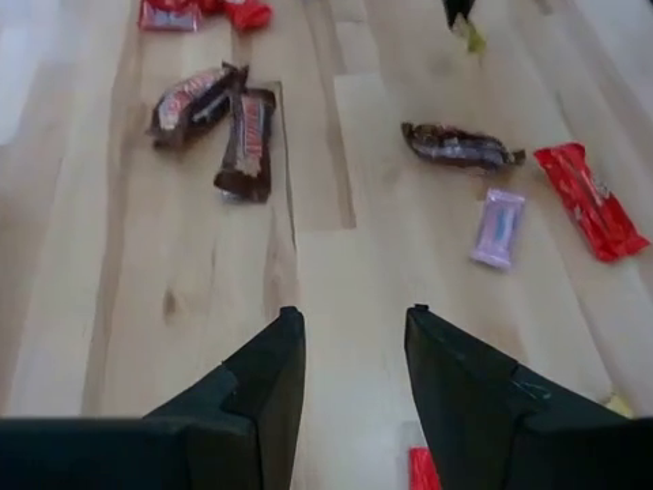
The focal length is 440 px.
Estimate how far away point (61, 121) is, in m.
0.359
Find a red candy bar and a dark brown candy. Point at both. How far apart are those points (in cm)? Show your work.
Red candy bar: pixel (601, 218), depth ≈ 28.9 cm
Dark brown candy: pixel (241, 178), depth ≈ 30.6 cm
Offset in the image plane ≈ 24.2 cm
Depth offset = 30.6 − 28.9 = 1.7 cm
Total distance = √(offset in the image plane² + depth offset²) = √(24.2² + 1.7²) = 24.3 cm
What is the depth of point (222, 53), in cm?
39.6
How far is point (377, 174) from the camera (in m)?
0.326
